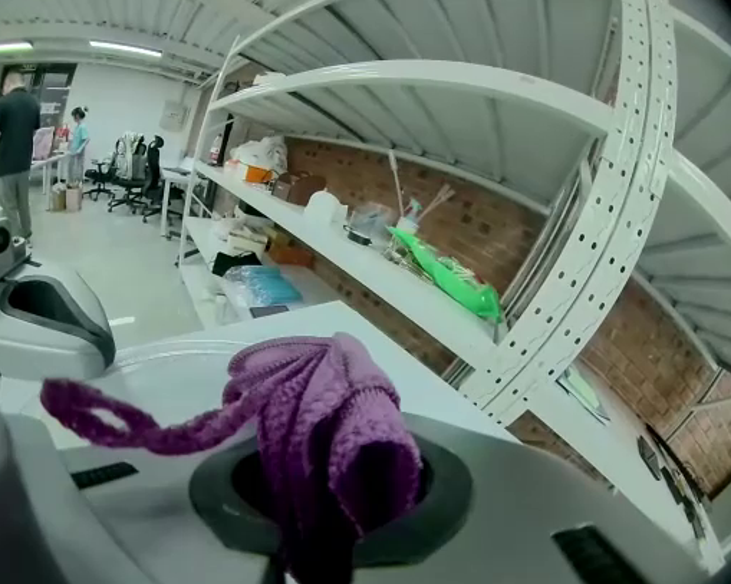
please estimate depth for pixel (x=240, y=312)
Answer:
0.768 meters
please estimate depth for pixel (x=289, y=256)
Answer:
1.342 meters
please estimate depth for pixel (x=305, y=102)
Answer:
0.699 meters
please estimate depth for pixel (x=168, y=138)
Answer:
3.000 meters
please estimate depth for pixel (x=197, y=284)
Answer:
1.270 meters
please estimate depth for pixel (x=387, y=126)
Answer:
0.762 meters
